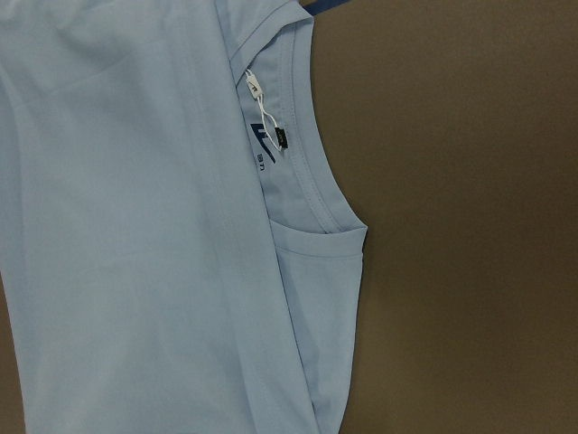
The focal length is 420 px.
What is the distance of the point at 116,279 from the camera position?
14.34 inches

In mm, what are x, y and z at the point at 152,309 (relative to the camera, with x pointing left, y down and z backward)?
(115, 79, -350)

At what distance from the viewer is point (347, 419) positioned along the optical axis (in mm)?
288

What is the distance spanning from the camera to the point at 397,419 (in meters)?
0.276

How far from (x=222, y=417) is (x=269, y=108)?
239 mm

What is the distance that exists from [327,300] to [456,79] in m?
0.172

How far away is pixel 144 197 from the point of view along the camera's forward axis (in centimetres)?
35.7

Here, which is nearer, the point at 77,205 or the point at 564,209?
the point at 564,209

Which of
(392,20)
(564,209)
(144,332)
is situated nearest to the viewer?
(564,209)

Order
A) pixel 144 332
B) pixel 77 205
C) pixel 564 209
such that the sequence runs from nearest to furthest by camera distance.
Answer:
pixel 564 209 < pixel 144 332 < pixel 77 205

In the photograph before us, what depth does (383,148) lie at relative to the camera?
0.947 feet

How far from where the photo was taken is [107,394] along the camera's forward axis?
36.2 centimetres

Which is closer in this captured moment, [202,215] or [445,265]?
[445,265]

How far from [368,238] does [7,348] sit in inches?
14.74

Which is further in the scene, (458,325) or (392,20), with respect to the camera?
(392,20)

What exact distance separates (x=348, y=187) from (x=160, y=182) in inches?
6.33

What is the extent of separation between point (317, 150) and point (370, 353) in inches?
5.76

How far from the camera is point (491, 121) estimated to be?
26.5 cm

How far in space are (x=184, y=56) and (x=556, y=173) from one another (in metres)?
0.288

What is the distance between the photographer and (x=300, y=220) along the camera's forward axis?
306 mm

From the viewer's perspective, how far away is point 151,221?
13.92 inches

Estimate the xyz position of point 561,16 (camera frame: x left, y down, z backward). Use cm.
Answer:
(-16.6, -12.2, -25.3)

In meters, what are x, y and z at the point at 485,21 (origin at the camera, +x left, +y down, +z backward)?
(-0.126, -0.125, -0.269)
